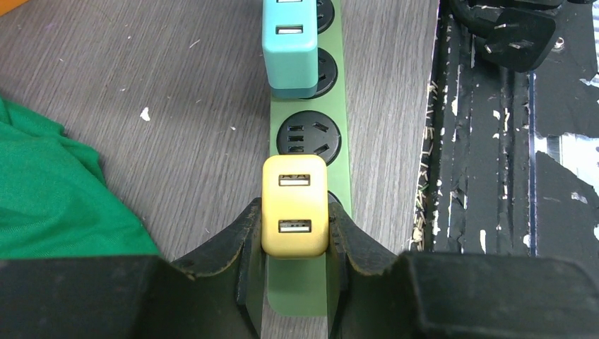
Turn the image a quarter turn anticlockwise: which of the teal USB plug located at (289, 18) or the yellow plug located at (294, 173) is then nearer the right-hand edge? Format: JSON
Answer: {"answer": "the yellow plug"}
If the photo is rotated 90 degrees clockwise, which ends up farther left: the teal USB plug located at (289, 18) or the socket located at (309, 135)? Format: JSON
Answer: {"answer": "the socket"}
